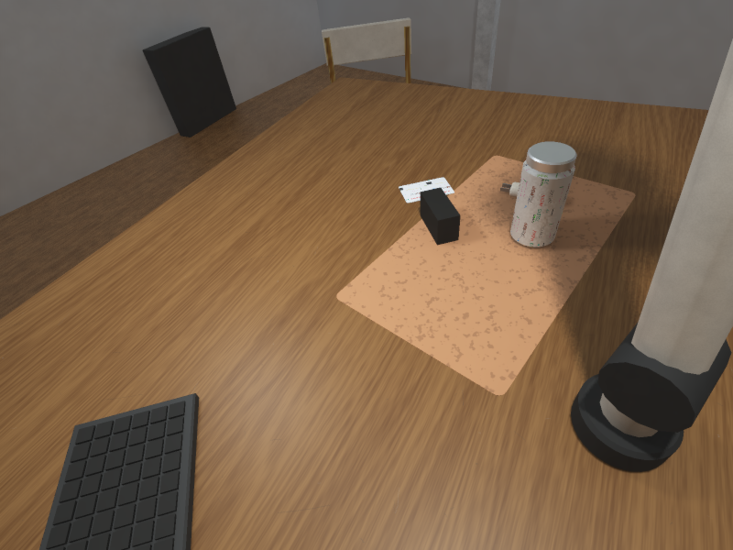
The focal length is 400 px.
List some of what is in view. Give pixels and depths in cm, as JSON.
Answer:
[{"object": "block", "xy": [440, 215], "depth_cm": 58.0}, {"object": "card", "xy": [414, 189], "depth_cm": 71.5}, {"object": "jar", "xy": [542, 192], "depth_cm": 51.2}]

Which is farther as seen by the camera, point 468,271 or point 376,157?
point 376,157

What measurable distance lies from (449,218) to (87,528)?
0.524 meters

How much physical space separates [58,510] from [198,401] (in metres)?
0.146

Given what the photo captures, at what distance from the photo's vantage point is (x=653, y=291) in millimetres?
273

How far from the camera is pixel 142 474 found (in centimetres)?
38.8

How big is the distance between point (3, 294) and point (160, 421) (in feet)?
7.670

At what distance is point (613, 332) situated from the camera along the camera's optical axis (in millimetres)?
468

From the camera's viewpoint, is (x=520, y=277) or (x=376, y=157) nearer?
(x=520, y=277)

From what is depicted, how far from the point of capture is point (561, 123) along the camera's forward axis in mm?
835

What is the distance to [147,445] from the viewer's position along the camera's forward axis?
0.409m

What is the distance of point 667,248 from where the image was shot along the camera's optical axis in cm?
25.2

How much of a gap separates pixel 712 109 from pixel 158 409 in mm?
514

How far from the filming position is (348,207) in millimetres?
697

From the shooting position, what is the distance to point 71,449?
41.7 centimetres

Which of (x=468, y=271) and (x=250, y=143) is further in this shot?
(x=250, y=143)

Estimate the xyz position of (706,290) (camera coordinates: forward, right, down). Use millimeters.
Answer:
(239, 201, 9)

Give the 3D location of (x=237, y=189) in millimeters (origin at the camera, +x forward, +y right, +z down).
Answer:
(777, -248, -165)
